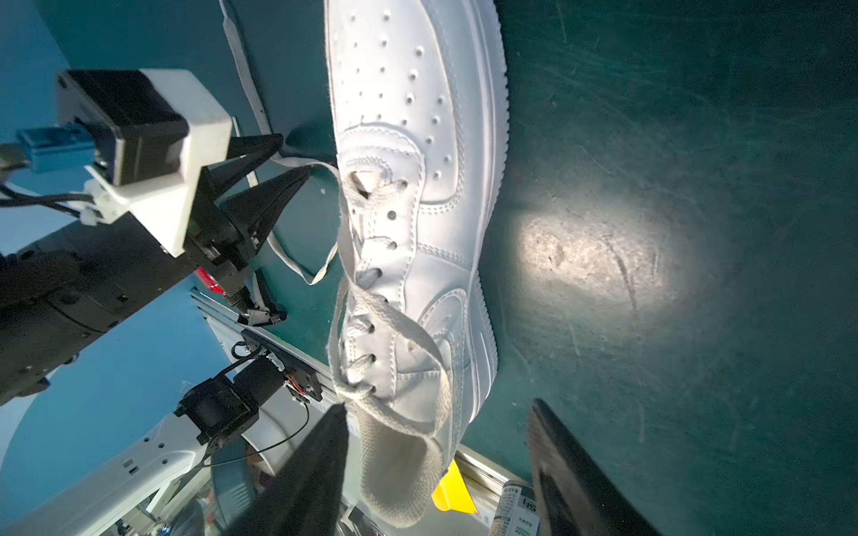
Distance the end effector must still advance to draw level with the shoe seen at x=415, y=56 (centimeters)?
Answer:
6.3 cm
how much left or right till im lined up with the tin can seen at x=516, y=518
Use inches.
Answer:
right 3.1 in
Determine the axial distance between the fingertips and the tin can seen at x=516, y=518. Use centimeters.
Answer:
7.6 cm
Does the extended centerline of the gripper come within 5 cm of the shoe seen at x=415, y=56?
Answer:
no
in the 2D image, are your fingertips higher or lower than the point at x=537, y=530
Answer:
higher
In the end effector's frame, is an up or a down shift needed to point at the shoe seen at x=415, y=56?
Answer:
up
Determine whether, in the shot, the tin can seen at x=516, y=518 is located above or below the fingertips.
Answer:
below
